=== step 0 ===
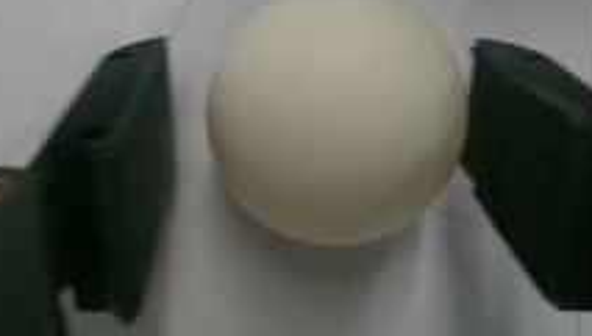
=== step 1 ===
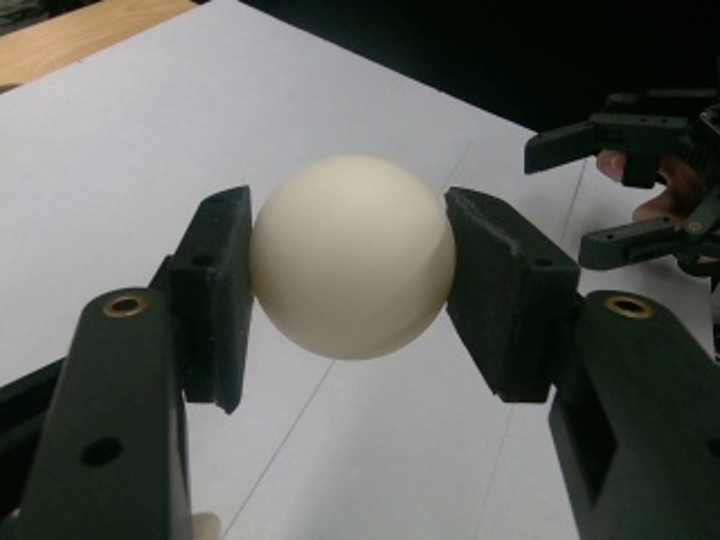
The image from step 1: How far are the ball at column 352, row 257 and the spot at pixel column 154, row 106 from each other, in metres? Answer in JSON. {"answer_m": 0.331}
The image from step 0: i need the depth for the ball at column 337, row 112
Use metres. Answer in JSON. {"answer_m": 0.079}
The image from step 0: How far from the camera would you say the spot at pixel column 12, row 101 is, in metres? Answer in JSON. {"answer_m": 0.103}
